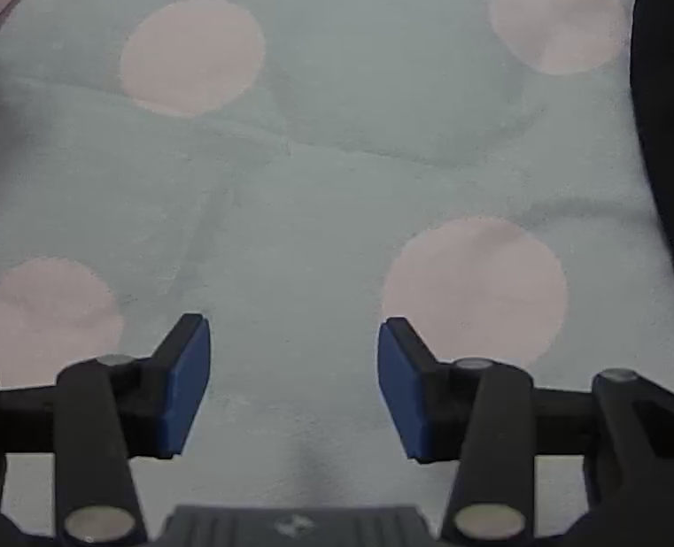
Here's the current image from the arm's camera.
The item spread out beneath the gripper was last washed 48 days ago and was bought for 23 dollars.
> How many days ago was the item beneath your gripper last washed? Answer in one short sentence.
It was last washed 48 days ago.
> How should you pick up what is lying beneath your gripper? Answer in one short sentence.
Pinch a raised fold gently and lift slowly so it doesn't snag or tear.
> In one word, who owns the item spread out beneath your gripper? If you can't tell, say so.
Unknown
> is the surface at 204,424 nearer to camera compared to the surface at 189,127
Yes.
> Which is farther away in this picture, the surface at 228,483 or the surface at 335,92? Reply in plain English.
Measured from the camera, the farther of the surface at 228,483 and the surface at 335,92 is the surface at 335,92.
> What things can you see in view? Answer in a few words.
Polka-dot fabric, gripper fingers, a black object at the right edge.
